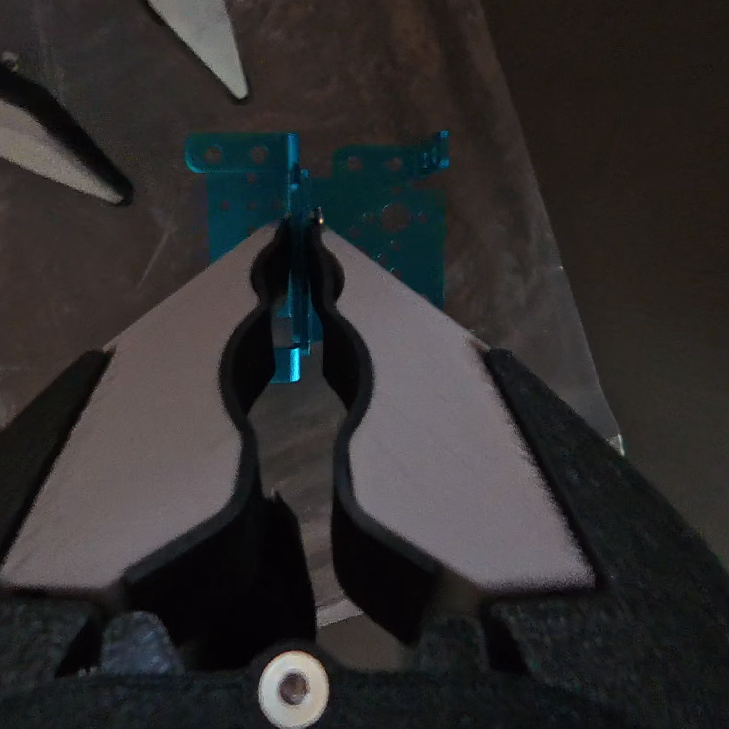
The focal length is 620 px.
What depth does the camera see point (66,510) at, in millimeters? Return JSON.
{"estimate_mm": 70}
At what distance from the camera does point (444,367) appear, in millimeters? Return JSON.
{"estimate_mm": 95}
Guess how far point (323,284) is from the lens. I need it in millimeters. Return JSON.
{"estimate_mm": 123}
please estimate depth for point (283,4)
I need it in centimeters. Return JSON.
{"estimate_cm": 18}
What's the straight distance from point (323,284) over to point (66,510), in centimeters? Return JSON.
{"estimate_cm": 7}
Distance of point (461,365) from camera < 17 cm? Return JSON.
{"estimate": true}
